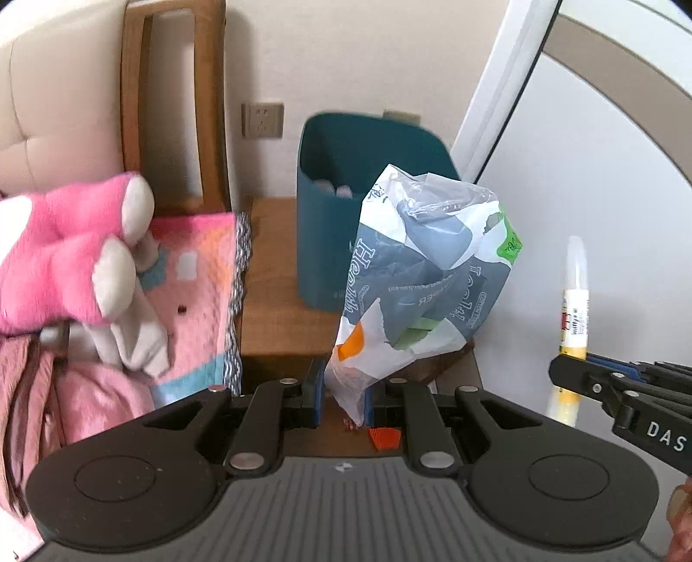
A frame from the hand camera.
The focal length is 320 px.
Work out how far the spot at pixel (156,50) is from the camera's viewpoint. Use millimetres. Format: JSON
=> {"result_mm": 360}
Work out how far the spot at pixel (397,138) is from the camera's viewpoint. Use millimetres. Format: JSON
=> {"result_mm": 503}
Work out how far the spot at pixel (384,417) is from the camera's viewpoint. Use millimetres. Format: JSON
=> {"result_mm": 92}
Work out how far the spot at pixel (202,148) is from the camera's viewpoint. Use millimetres. Format: JSON
=> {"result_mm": 498}
Work out how far the spot at pixel (492,480) is from the camera's viewpoint. Use millimetres. Format: JSON
=> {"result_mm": 49}
Work out how far the spot at pixel (195,174) is from the camera's viewpoint. Use millimetres. Format: JSON
=> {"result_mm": 589}
